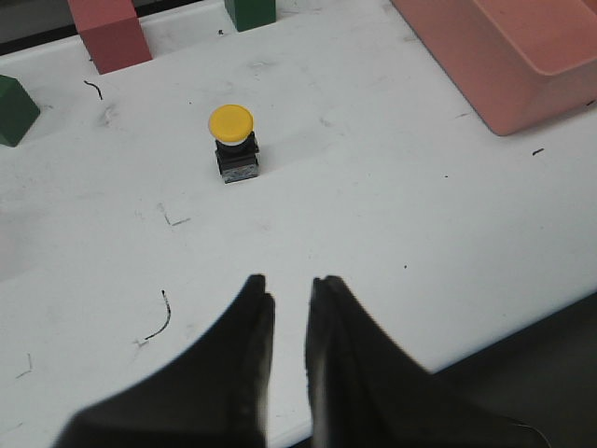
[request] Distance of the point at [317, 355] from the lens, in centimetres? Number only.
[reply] 11.4
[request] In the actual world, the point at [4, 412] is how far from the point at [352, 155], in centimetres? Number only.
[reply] 36.2
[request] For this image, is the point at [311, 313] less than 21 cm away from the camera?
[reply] yep
